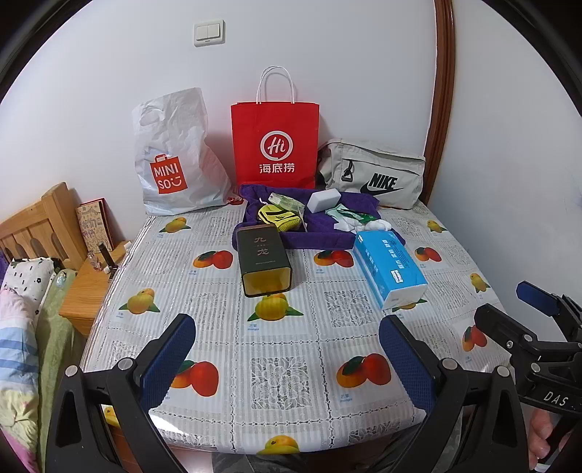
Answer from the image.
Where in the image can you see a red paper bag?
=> x=276, y=146
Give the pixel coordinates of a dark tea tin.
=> x=263, y=260
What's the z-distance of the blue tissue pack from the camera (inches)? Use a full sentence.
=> Looking through the camera, the blue tissue pack is about 14.0 in away.
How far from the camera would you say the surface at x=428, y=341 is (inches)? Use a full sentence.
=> The distance from the camera to the surface at x=428, y=341 comes out to 12.0 in.
